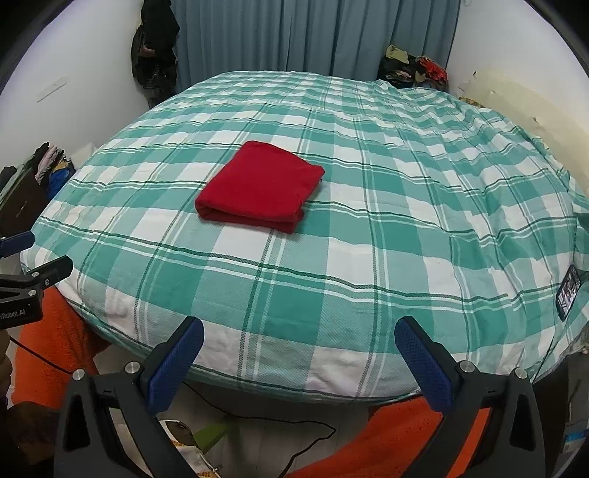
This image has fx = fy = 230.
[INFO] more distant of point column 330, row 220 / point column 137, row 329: Point column 330, row 220
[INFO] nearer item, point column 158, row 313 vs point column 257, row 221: Point column 158, row 313
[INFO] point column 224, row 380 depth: 27.9 cm
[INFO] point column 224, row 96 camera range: 82.2 cm
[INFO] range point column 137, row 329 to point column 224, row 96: 100.9 cm
